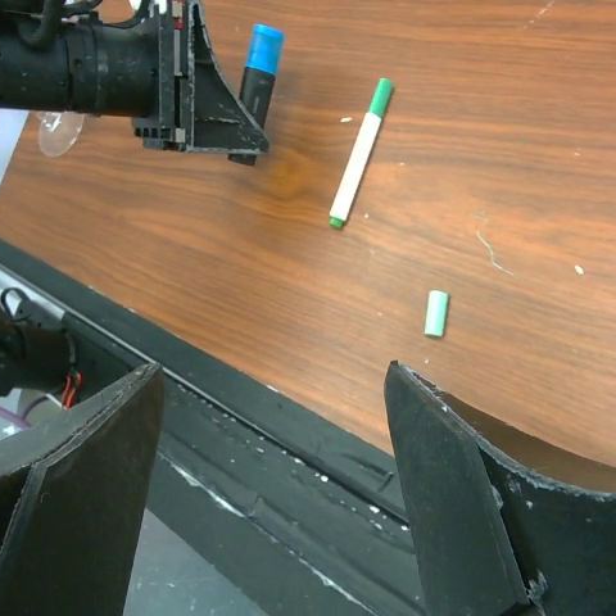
**Question:** To pick up the blue cap at (268, 39), how wide is it across, in cm? Just the number.
**Answer:** 2.4

**Question:** What's the depth to the green cap at (383, 95), in cm? Just the number.
**Answer:** 39.3

